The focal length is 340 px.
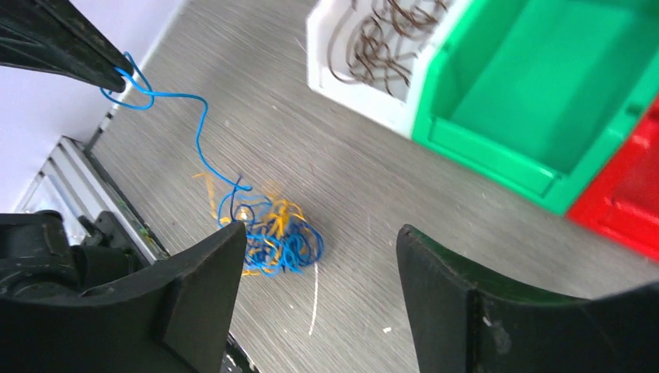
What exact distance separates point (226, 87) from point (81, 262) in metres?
0.260

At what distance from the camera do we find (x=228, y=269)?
124 mm

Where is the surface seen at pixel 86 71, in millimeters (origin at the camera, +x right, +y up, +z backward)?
(-120, 60, -167)

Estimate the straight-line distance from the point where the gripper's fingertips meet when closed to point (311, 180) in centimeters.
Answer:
19.7

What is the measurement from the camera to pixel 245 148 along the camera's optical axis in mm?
392

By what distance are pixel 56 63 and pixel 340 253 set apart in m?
0.242

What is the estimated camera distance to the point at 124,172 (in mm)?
481

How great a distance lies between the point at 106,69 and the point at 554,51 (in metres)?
0.321

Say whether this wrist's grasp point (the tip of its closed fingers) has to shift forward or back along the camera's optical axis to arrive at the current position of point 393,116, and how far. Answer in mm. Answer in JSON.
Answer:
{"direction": "forward", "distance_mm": 133}

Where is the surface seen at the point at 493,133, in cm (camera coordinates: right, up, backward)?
(13.9, 4.8, -27.8)

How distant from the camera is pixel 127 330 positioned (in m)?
0.062

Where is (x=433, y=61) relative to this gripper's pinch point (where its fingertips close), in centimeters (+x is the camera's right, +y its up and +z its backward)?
(7.8, 10.8, -8.3)

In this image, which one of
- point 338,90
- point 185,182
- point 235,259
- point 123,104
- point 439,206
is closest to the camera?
point 235,259

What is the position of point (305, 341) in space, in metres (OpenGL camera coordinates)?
(-0.019, -0.139, -0.308)

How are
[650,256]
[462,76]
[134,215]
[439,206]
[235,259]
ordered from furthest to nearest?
[134,215], [439,206], [462,76], [650,256], [235,259]

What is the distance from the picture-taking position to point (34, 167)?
0.568m

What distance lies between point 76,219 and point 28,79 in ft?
0.734

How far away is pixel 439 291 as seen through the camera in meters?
0.095

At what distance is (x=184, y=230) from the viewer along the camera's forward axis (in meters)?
0.404

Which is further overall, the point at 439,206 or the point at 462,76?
the point at 439,206

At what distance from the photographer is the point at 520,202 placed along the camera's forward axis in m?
0.260

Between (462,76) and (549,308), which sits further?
(462,76)

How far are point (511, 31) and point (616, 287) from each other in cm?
21.7

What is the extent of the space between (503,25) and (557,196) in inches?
5.90

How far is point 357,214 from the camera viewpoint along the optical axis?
31.5 centimetres

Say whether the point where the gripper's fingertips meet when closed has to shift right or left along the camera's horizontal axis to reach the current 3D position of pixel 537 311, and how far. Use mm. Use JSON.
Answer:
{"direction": "right", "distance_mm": 36}

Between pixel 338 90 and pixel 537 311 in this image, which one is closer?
pixel 537 311
